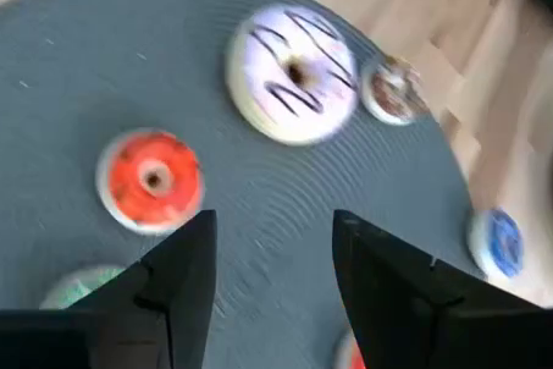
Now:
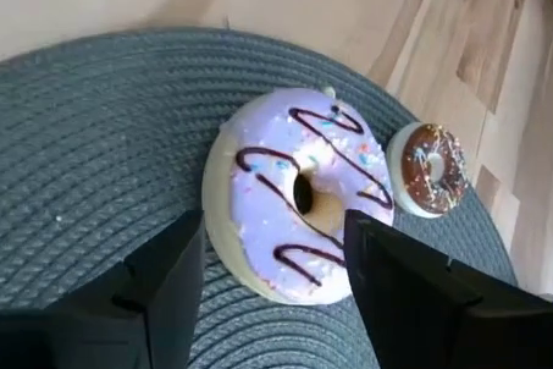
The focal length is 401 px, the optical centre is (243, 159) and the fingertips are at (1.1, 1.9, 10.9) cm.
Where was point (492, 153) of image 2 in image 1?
[457, 103]
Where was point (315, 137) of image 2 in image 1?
[303, 31]
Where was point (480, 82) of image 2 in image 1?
[451, 51]
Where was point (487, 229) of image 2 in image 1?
[446, 152]
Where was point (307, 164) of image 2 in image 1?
[295, 49]
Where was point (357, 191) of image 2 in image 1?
[328, 70]
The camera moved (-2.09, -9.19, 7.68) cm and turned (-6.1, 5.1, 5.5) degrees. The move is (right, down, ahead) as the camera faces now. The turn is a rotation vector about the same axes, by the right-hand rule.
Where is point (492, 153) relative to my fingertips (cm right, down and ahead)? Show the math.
Same point in image 1: (457, 103)
Lens distortion: small
With the camera's turn undone = (457, 103) rotated by (6.1, -5.1, -5.5) degrees = (409, 44)
Parallax in y = 44 - 153 = -109 px
Pixels from centre = 44 - 159 = -115 px
Depth = (focal length * move down - pixels from centre * move ahead) / parallax = (401 * (-9.19) - (-115) * 7.68) / (-109) = (-3685.19 - (-883.2)) / (-109) = -2801.99 / (-109) = 25.7 cm
Right of the camera ~ 16.1 cm
Down from the camera ~ -0.4 cm
From the fingertips = (right, down, depth) - fingertips = (16.1, -0.4, 25.7) - (1.1, 1.9, 10.9) = (15.0, -2.3, 14.8) cm
If I closed now, would that point be between the fingertips? no
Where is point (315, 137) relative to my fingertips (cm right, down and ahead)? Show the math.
Same point in image 1: (303, 31)
Lens distortion: small
With the camera's turn undone = (303, 31) rotated by (6.1, -5.1, -5.5) degrees = (254, -20)
Parallax in y = -20 - 137 = -157 px
Pixels from centre = -20 - 159 = -179 px
Depth = (focal length * move down - pixels from centre * move ahead) / parallax = (401 * (-9.19) - (-179) * 7.68) / (-157) = (-3685.19 - (-1374.72)) / (-157) = -2310.47 / (-157) = 14.7 cm
Right of the camera = (x - centre x) * depth / focal length = (315 - 243) * 14.7 / 401 = 2.6 cm
Down from the camera = (y - centre y) * depth / focal length = (137 - 159) * 14.7 / 401 = -0.8 cm
From the fingertips = (right, down, depth) - fingertips = (2.6, -0.8, 14.7) - (1.1, 1.9, 10.9) = (1.5, -2.7, 3.8) cm
If I closed now, would that point be between the fingertips? no
